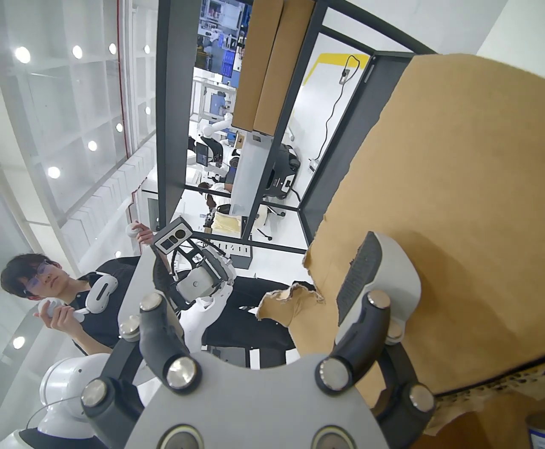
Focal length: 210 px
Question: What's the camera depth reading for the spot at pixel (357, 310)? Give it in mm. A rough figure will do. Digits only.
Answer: 73

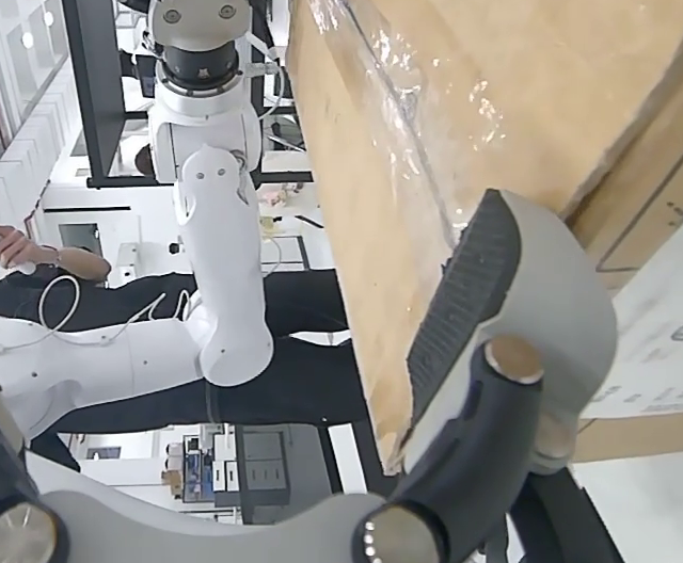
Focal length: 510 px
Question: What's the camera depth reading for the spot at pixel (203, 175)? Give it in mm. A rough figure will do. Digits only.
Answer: 458

